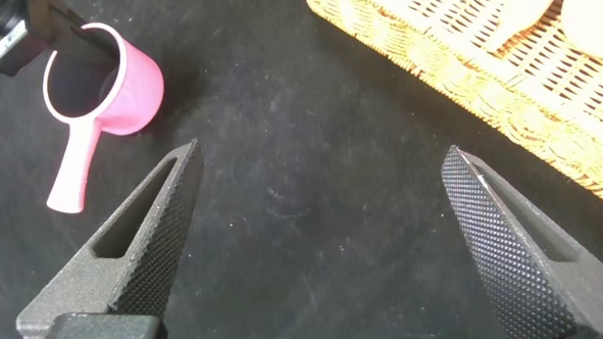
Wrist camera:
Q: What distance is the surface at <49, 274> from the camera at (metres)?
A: 0.312 metres
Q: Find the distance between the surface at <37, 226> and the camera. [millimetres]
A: 325 millimetres
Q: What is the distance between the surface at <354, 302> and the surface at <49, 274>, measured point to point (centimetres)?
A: 29.0 centimetres
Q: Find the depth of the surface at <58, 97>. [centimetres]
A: 27.4 centimetres
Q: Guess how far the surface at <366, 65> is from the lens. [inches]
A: 10.7 inches
